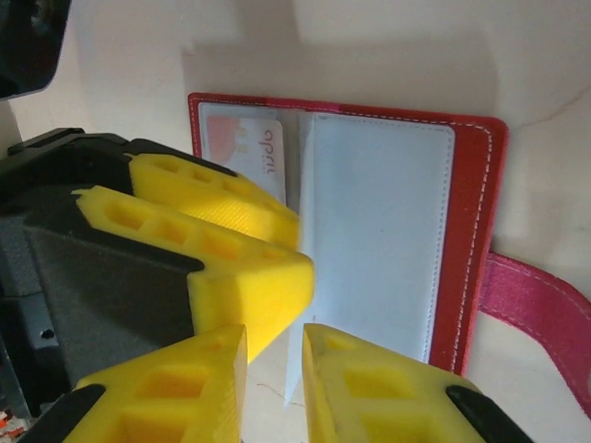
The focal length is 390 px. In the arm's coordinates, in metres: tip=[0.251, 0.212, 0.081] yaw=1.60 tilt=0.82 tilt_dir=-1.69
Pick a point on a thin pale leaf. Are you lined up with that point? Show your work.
Thin pale leaf: at (379, 223)
Going straight down, the gripper lands at: (405, 260)
Offset right in the picture ≈ -0.011 m
Offset up in the picture ≈ 0.010 m
Picture right, in the arm's axes = (cos(yaw), sin(yaw)) = (cos(1.60), sin(1.60)) = (-0.029, 1.000)
Picture up, in the arm's axes = (-sin(yaw), cos(yaw)) = (-1.000, -0.029)
Move = offset right × picture right + offset up × picture up = -0.011 × (-0.029, 1.000) + 0.010 × (-1.000, -0.029) = (-0.010, -0.011) m
New position = tip + move = (0.251, 0.212) + (-0.010, -0.011) = (0.241, 0.201) m
Distance to move = √((-0.010)² + (-0.011)²) = 0.015 m
Lined up (within 0.02 m)? 0.015 < 0.02, so yes
